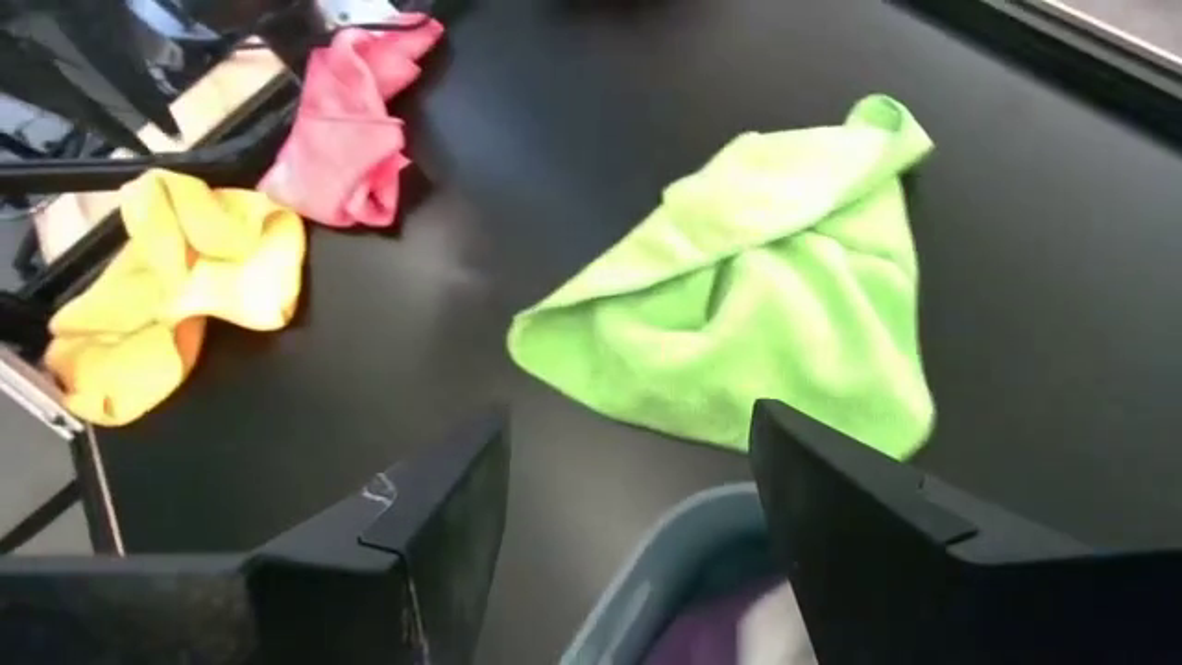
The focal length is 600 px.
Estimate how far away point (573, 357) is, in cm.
38.7
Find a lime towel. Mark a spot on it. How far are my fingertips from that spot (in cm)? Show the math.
Where the fingertips would meet: pixel (649, 435), depth ≈ 10.9 cm
Lime towel: pixel (758, 303), depth ≈ 33.8 cm
Ahead = object depth - fingertip depth = 33.8 - 10.9 = 22.9 cm
Right of the fingertips ≈ 8.4 cm
Down from the fingertips ≈ -3.6 cm
Straight-line distance = sqrt(ahead^2 + right^2 + down^2) = sqrt(22.9^2 + 8.4^2 + (-3.6)^2) = 24.7 cm
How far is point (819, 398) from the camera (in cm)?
32.9
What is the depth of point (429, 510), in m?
0.07
